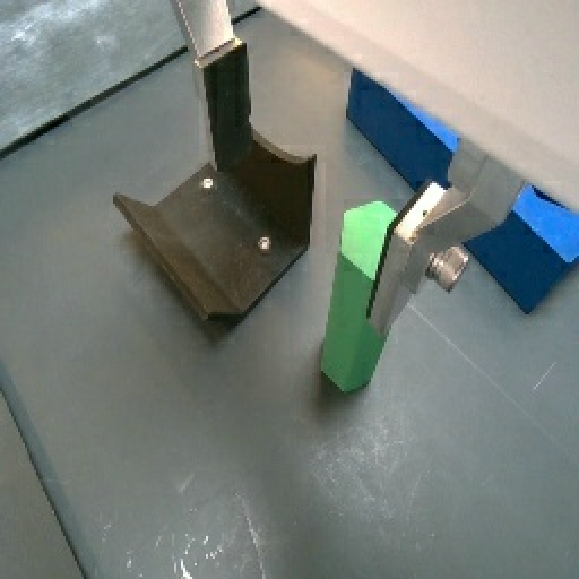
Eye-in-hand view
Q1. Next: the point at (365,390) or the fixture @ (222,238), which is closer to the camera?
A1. The point at (365,390)

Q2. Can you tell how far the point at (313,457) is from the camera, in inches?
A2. 9.0 in

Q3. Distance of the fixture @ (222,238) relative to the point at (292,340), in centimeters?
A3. 9.1 cm

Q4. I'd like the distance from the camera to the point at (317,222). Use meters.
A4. 0.317 m

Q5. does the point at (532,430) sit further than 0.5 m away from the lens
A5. No

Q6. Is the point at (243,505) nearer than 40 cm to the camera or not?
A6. Yes

